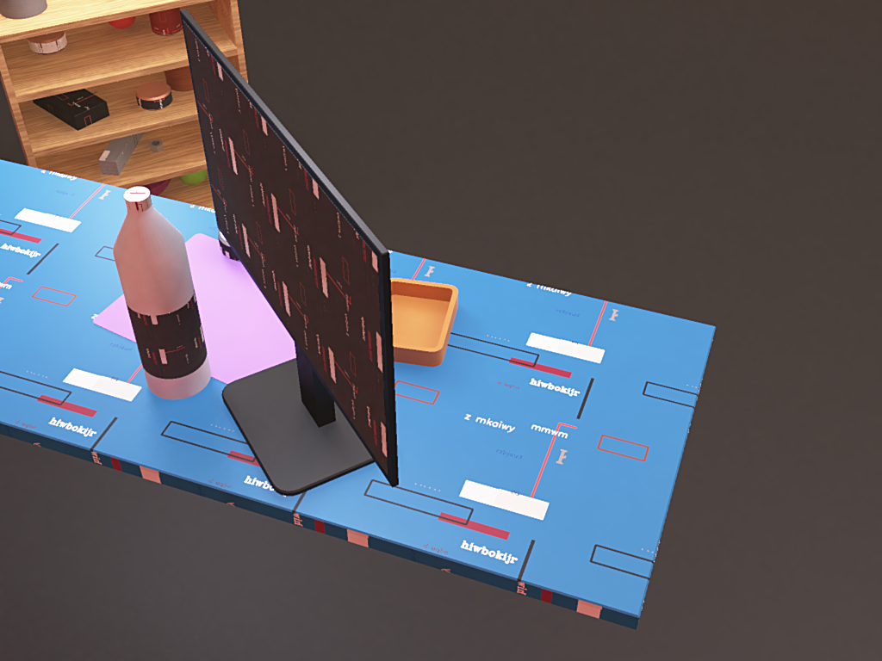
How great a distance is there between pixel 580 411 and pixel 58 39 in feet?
5.581

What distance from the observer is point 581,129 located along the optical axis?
3391 mm

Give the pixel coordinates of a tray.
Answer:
(422, 320)

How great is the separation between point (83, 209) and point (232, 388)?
1.702ft

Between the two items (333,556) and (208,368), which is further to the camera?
(333,556)

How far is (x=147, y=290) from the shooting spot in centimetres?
134.3

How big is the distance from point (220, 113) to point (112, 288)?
47.7 centimetres

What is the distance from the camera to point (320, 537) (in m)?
2.260

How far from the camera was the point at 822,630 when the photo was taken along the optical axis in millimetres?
2102

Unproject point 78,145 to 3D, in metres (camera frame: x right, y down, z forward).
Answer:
(-0.845, -0.431, 2.534)

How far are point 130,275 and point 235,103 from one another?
0.268 meters

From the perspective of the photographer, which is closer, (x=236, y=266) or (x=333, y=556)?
(x=236, y=266)

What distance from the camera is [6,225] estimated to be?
1762mm

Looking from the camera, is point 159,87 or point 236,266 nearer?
point 236,266

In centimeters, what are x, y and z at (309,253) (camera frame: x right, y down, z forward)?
(-13.9, -8.2, 115.3)

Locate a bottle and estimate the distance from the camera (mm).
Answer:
(161, 299), 1357 mm

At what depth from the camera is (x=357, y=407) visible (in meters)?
1.194

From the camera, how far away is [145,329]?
1392 millimetres

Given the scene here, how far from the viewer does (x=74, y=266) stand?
168.6 centimetres
